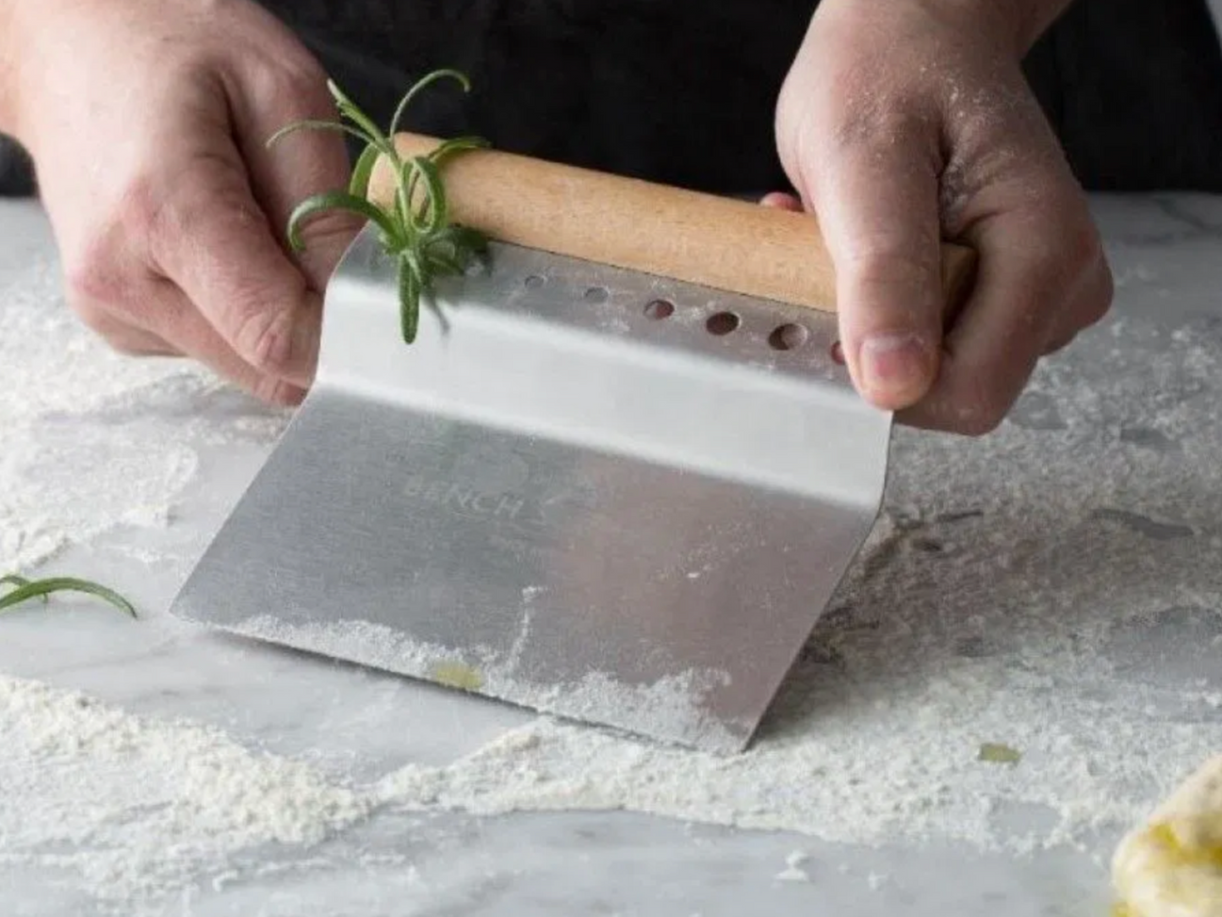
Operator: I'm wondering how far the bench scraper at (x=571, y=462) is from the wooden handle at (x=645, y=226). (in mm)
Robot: approx. 61 mm
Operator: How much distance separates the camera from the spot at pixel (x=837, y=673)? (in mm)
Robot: approx. 866 mm
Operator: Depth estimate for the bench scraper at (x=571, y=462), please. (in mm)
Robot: approx. 888 mm
